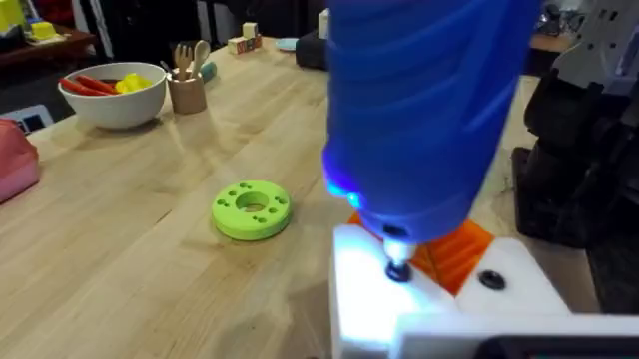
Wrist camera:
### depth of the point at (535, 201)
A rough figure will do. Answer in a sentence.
The point at (535, 201) sits 0.43 meters from the camera.

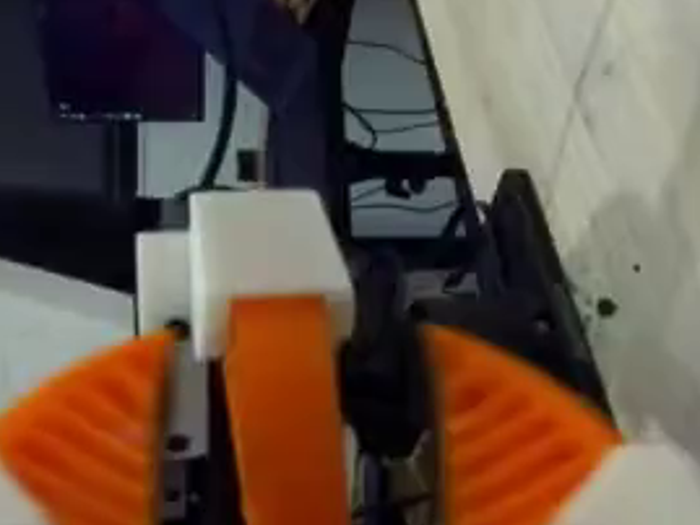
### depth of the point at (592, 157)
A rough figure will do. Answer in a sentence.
The point at (592, 157) sits 0.43 meters from the camera.

